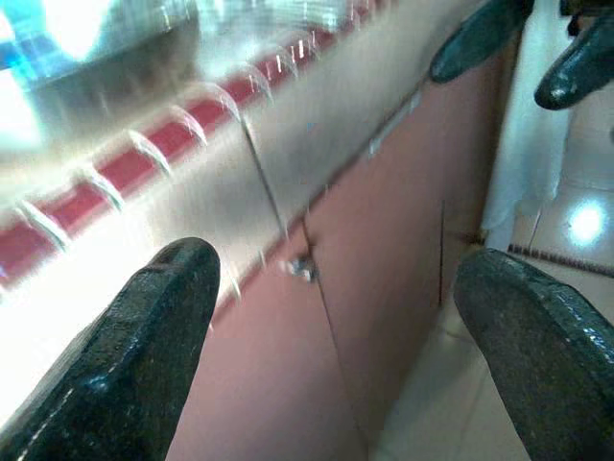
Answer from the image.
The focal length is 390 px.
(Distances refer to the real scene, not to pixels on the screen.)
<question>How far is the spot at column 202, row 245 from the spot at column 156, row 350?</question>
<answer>The distance is about 35 millimeters.</answer>
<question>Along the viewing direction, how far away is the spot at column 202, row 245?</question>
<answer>The camera is 95 millimeters from the spot at column 202, row 245.</answer>
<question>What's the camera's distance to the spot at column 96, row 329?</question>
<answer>It's 61 millimeters away.</answer>
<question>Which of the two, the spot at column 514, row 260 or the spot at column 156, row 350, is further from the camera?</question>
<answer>The spot at column 514, row 260 is the more distant one.</answer>
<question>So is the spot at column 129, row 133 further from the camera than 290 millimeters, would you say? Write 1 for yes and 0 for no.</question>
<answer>0</answer>
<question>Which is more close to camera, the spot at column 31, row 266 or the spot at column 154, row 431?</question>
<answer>The spot at column 154, row 431 sits closer.</answer>
